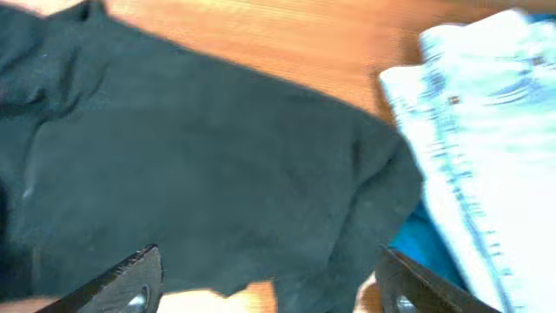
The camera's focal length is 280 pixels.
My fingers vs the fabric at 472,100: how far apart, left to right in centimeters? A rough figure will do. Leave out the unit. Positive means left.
-20
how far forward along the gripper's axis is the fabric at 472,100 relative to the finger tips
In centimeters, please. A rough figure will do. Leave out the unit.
21
